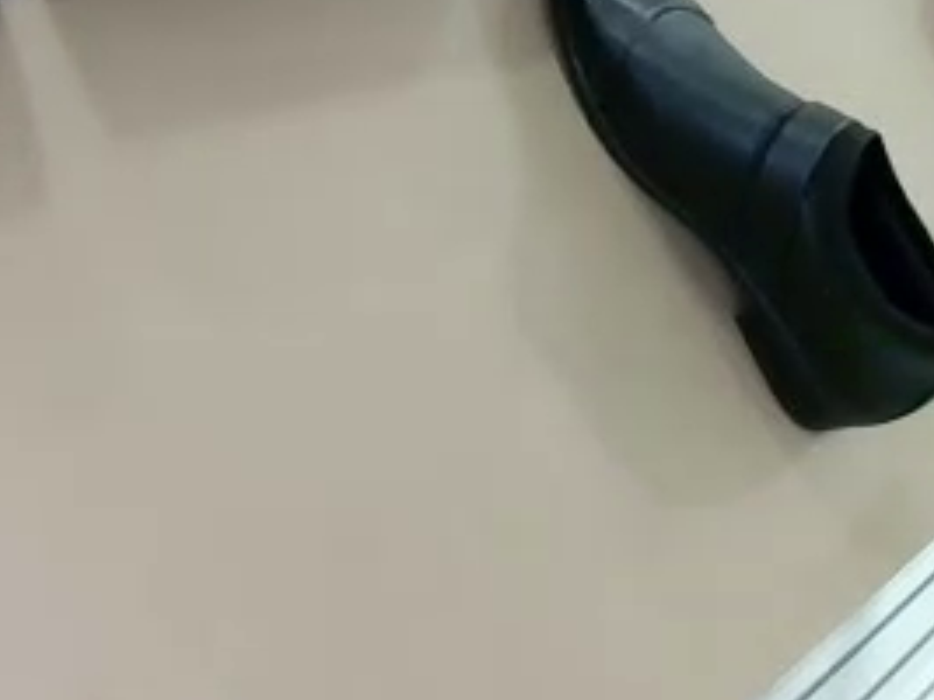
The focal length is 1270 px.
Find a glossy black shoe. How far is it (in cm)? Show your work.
Position in the image: (858, 320)
Edges: (670, 212), (823, 106)
Size in pixels = sqrt((823 - 670)^2 + (212 - 106)^2) = 186 px
Physical size ≈ 8.3 cm
Depth = focal length * physical size / size in pixels = 1270 * 8.3 / 186 = 56.7 cm
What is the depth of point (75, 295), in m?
0.404
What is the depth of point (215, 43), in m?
0.460
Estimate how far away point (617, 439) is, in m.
0.532
